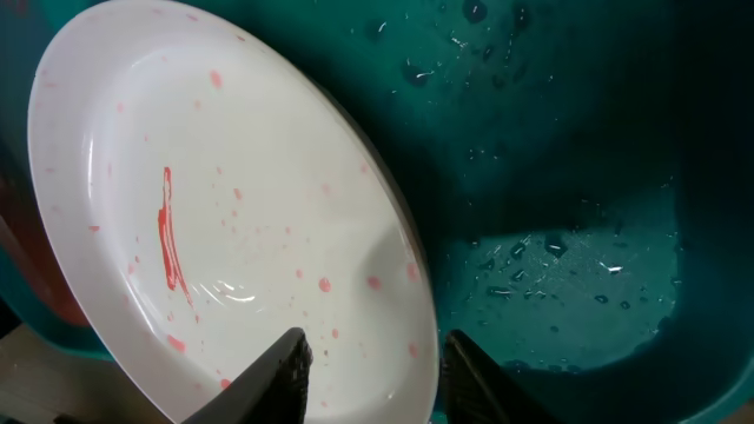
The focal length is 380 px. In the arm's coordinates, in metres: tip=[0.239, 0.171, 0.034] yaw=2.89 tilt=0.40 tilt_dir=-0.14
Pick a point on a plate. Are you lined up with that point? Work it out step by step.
Plate: pixel (231, 236)
Where the gripper would land: (408, 285)
Gap right in the image ≈ -0.068 m
Gap up in the image ≈ 0.002 m
Image right, in the arm's axes = (cos(yaw), sin(yaw)) = (cos(2.89), sin(2.89)) = (-0.969, 0.249)
Image up, in the arm's axes = (-sin(yaw), cos(yaw)) = (-0.249, -0.969)
Move = gap right × image right + gap up × image up = -0.068 × (-0.969, 0.249) + 0.002 × (-0.249, -0.969) = (0.065, -0.019) m
Target = tip + move = (0.239, 0.171) + (0.065, -0.019) = (0.304, 0.152) m
Distance to move = √(0.065² + (-0.019)²) = 0.068 m
Lined up (within 0.02 m)? 0.068 ≥ 0.02, so no
